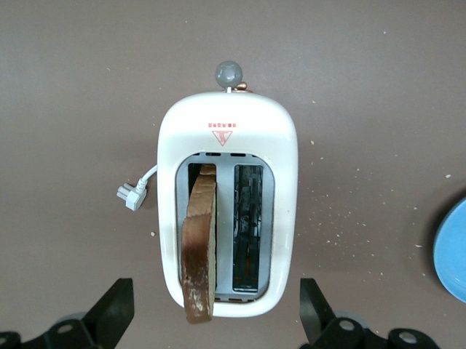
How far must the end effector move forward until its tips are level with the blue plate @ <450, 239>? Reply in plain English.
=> Depth-wise, along the approach, the blue plate @ <450, 239> lies in front of the fingers by 9.4 inches.
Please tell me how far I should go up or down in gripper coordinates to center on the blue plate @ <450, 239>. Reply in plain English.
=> The gripper's vertical error to the blue plate @ <450, 239>, expressed in its own frame, is 1.9 inches down.
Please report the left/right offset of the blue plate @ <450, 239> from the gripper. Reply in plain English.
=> Laterally, the blue plate @ <450, 239> lies away from the gripper tips by 12.6 inches to the right.
